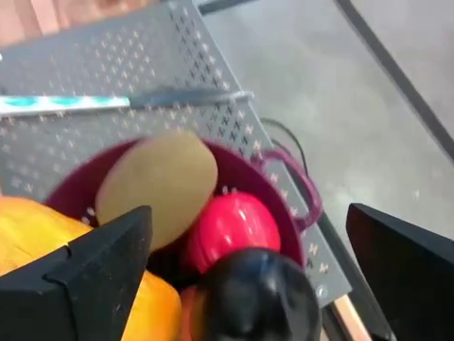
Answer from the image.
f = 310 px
Q1. How far is the red ball at (235, 226) in front of your fingers, counting only the gripper's forward direction? Use a full sentence.
A1. In the gripper's forward direction, the gap from the tips to the red ball at (235, 226) measures 0.045 m.

Q2. Vertical misalignment, gripper frame, to the red ball at (235, 226): how much and which way? Use a full sentence.
A2. In the wrist view, the vertical jog that puts the tool tip in line with the red ball at (235, 226) is 0.029 m down.

